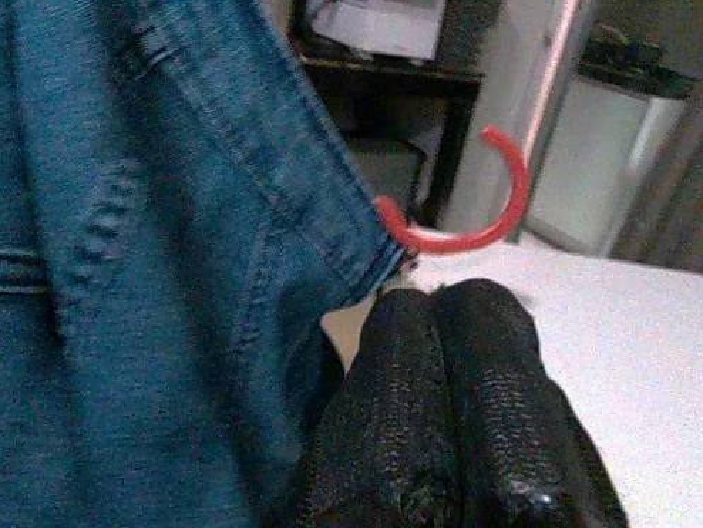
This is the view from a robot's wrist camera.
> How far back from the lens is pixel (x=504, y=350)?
Approximately 7.1cm
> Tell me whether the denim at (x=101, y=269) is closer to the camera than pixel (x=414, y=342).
Nope
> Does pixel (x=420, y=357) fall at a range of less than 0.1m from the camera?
Yep
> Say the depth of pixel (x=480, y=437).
Approximately 6.1cm
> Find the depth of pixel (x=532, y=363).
Approximately 7.0cm
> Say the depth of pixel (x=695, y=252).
Approximately 109.5cm
